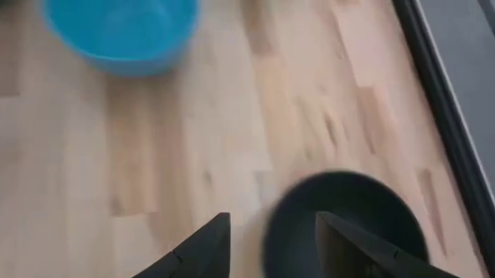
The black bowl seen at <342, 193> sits 8.3 in from the gripper's fingertips.
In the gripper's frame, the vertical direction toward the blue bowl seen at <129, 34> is up.
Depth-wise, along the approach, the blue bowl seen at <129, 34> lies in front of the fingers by 11.6 in.
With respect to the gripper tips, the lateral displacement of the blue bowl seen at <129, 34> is 5.8 in to the left.
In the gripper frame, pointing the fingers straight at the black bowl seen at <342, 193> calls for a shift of 3.4 in to the right and 2.8 in down.
